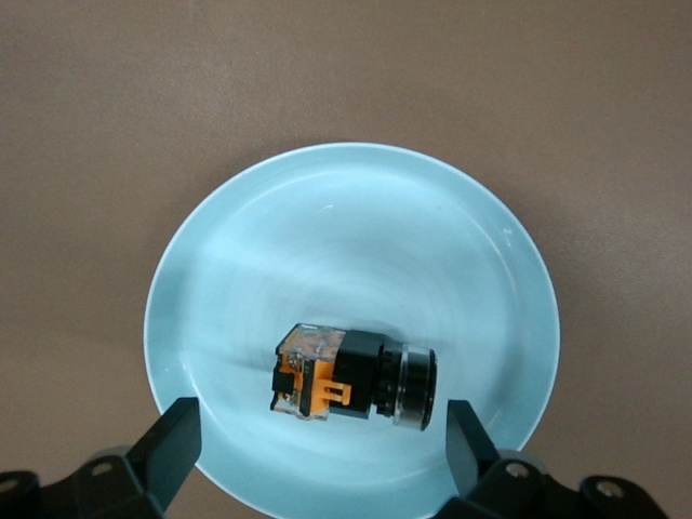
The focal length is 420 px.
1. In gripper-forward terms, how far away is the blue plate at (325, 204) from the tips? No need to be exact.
3cm or so.
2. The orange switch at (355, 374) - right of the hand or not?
yep
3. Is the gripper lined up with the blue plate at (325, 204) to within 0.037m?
nope
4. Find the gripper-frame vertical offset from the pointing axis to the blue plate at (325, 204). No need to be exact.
Go 9cm up.
